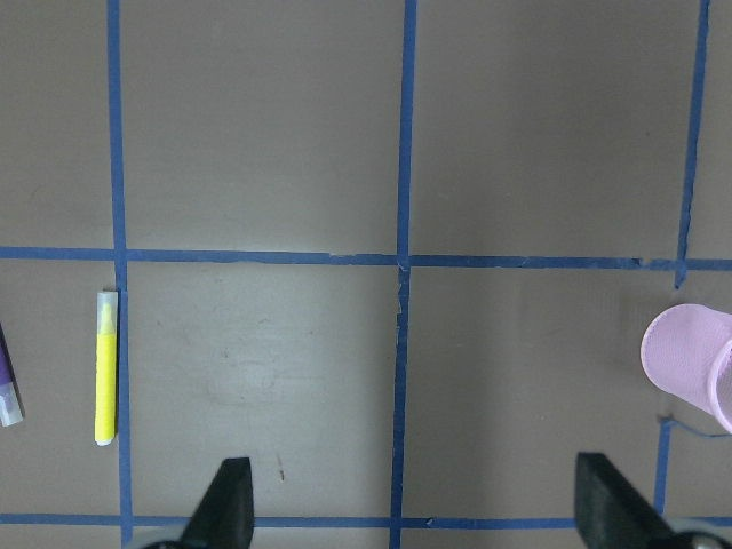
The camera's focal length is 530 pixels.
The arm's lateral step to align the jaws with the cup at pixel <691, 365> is 0.227 m to the right.
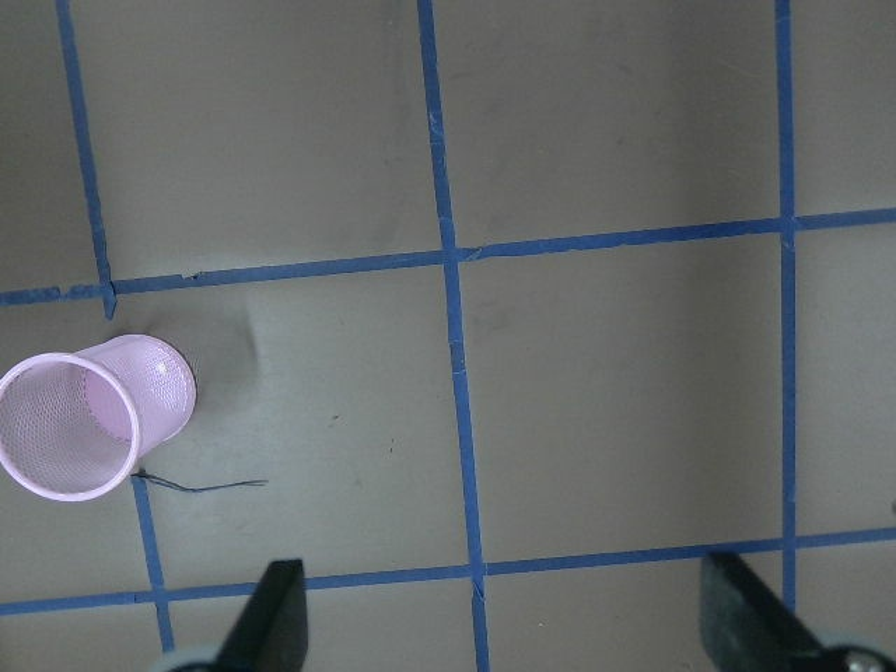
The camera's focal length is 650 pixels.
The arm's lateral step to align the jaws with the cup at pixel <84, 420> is 0.271 m to the left.
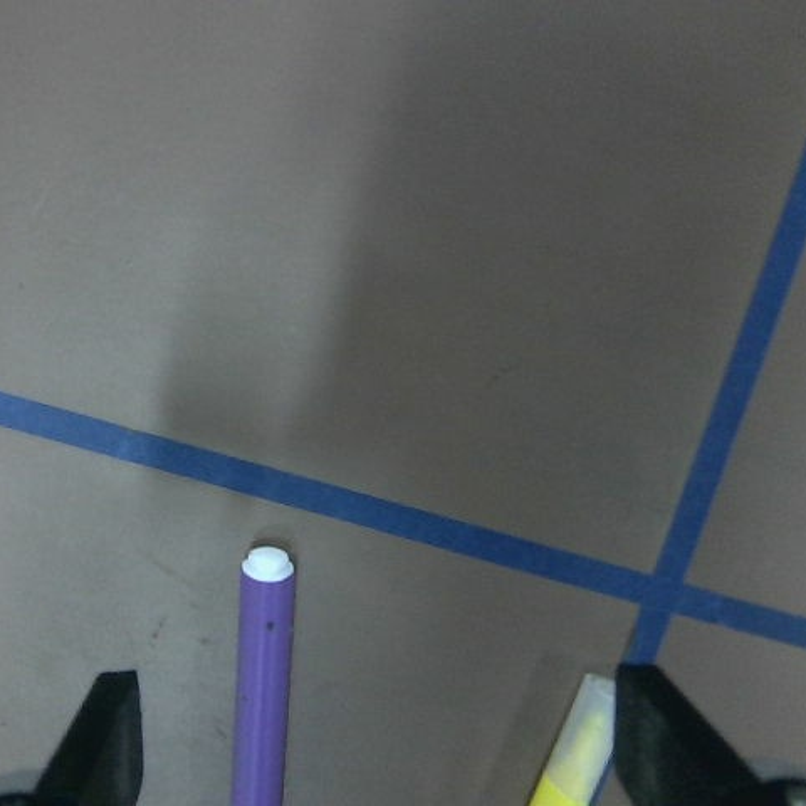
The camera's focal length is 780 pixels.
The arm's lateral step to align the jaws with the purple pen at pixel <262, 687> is 0.028 m to the left.
